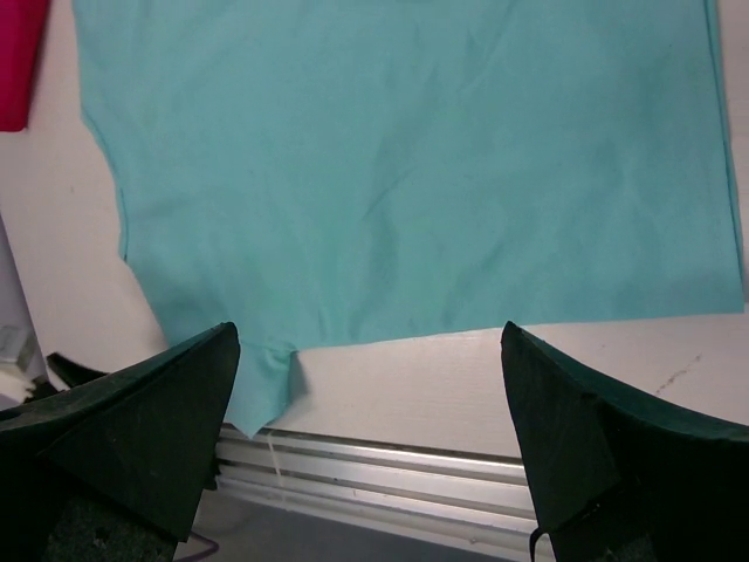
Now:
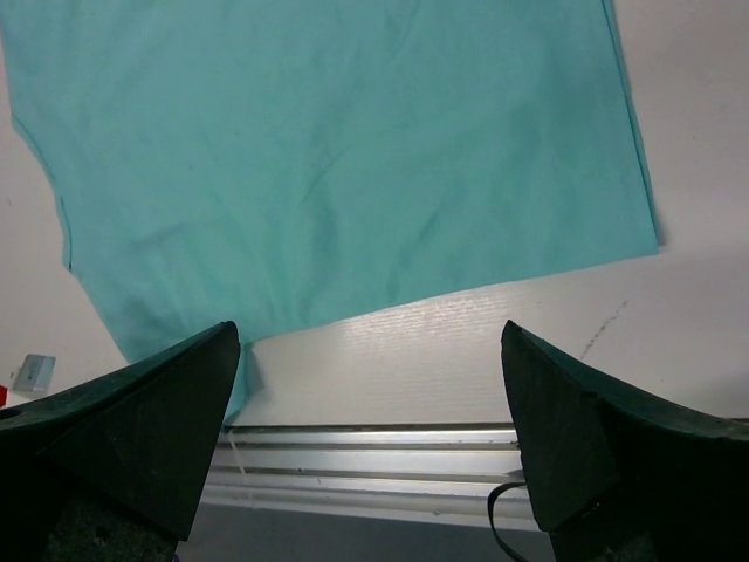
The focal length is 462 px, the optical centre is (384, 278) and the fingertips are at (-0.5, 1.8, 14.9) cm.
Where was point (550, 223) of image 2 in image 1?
[625, 266]
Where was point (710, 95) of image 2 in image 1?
out of view
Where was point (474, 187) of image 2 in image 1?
[545, 222]
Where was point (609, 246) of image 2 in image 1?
[688, 298]
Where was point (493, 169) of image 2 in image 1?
[567, 204]
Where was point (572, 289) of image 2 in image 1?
[643, 337]
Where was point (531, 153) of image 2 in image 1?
[611, 193]
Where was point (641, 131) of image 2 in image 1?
[738, 182]
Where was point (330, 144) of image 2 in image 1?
[396, 163]
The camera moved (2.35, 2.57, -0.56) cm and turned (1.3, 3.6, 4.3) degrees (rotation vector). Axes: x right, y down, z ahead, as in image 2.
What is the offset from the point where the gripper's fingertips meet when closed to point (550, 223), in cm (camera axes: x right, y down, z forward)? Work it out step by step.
Match in image 1: (625, 266)
Lens distortion: small
Without the rotation = (625, 266) rotated by (-1.3, -3.6, -4.3) degrees = (588, 260)
Shift in x = 588 − 550 = 38 px
Pixels from centre = 588 − 384 = 204 px
Depth = (focal length × move right − pixels from centre × move ahead) ÷ shift = (462 × 2.35 − 204 × (-0.56)) ÷ 38 = (1085.7 − (-114.24)) ÷ 38 = 1199.94 ÷ 38 = 31.6 cm
Right of the camera ≈ 11.5 cm
Down from the camera ≈ -3.8 cm
From the fingertips = (right, down, depth) − fingertips = (11.5, -3.8, 31.6) − (-0.5, 1.8, 14.9) = (12.0, -5.6, 16.7) cm
Between the fingers? no
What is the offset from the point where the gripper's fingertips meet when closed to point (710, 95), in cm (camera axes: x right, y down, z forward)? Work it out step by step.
Match in image 1: out of view, so can't triangulate
Depth by eye ≈ 25.9 cm
Right of the camera ≈ 18.6 cm
Down from the camera ≈ -10.4 cm
From the fingertips = (right, down, depth) − fingertips = (18.6, -10.4, 25.9) − (-0.5, 1.8, 14.9) = (19.1, -12.2, 11.0) cm
Between the fingers? no
